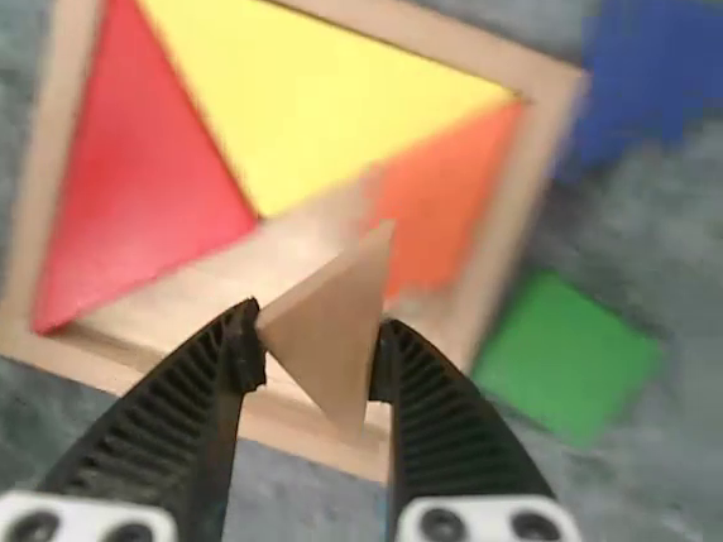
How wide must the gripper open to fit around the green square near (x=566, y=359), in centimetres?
About 4.5 centimetres across.
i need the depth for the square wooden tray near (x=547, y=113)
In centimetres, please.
Maybe 14.0 centimetres.
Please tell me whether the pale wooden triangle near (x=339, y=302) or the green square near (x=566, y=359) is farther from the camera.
The green square, I'd say.
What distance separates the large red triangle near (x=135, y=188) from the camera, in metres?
0.153 metres, roughly.
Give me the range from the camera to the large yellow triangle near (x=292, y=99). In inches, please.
Estimated at 5.7 inches.
